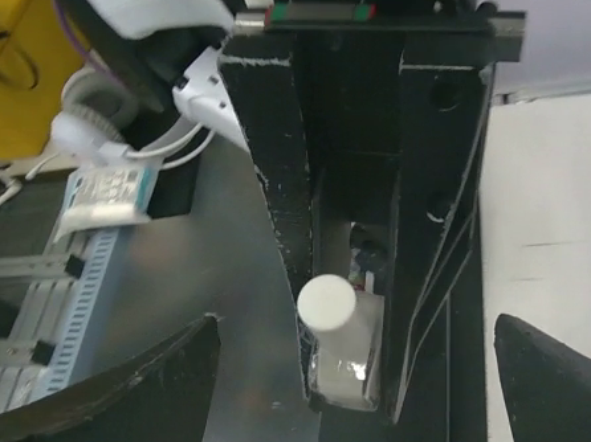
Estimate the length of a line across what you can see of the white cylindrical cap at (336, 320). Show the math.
Actual size ≈ 1.3 cm
Edges: (313, 332), (359, 310)
Apparent size = √((359 - 313)² + (332 - 310)²) = 51 px
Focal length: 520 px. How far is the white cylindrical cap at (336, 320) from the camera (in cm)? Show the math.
Depth = focal length × actual size / apparent size = 520 × 1.3 / 51 = 13.3 cm
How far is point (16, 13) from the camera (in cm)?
200.7
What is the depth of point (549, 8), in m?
0.622
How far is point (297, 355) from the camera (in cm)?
56.7
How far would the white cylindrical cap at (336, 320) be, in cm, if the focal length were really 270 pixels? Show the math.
Depth = focal length × actual size / apparent size = 270 × 1.3 / 51 = 6.9 cm
